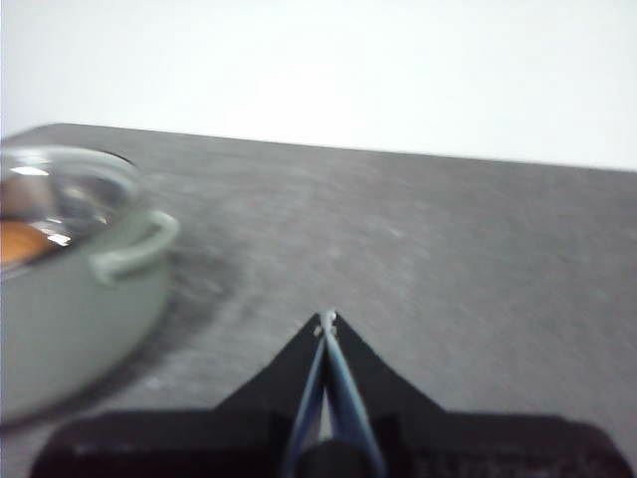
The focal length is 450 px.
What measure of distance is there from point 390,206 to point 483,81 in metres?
0.262

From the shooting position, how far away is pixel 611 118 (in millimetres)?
666

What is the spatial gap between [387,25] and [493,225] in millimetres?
357

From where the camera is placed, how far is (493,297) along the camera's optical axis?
44.7 cm

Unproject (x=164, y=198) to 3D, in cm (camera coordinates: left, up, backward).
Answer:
(23.7, 5.7, -65.8)

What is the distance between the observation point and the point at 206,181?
0.706 meters

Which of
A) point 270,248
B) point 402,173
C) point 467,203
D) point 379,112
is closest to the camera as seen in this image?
point 270,248

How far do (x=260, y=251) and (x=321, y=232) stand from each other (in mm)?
83

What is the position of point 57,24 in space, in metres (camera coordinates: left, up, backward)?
(0.520, 0.413, -0.867)

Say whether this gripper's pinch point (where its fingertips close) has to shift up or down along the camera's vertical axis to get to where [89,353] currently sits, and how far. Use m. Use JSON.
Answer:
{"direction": "down", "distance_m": 0.057}

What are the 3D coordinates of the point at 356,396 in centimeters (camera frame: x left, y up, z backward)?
(-0.6, -3.0, -8.4)

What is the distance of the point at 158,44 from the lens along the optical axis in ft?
2.713

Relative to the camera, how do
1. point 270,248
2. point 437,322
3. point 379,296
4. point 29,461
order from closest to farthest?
1. point 29,461
2. point 437,322
3. point 379,296
4. point 270,248

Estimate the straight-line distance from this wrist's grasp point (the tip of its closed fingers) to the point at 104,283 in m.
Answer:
0.242

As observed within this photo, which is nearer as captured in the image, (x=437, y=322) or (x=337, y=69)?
(x=437, y=322)

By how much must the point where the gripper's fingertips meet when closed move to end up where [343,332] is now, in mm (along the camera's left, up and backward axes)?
(-5, 2, 20)

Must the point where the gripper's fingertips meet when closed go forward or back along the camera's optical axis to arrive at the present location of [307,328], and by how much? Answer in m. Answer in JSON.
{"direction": "back", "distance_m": 0.018}

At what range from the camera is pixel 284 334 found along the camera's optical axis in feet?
1.354

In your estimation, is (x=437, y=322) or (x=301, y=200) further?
(x=301, y=200)

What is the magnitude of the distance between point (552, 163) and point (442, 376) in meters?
0.509

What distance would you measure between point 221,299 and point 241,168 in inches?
13.43

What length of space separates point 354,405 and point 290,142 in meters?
0.798

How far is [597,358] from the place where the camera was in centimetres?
37.6

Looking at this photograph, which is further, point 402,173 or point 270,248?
point 402,173

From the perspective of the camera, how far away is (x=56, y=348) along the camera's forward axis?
30.6 centimetres

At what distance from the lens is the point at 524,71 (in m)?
0.670

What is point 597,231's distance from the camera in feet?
1.791
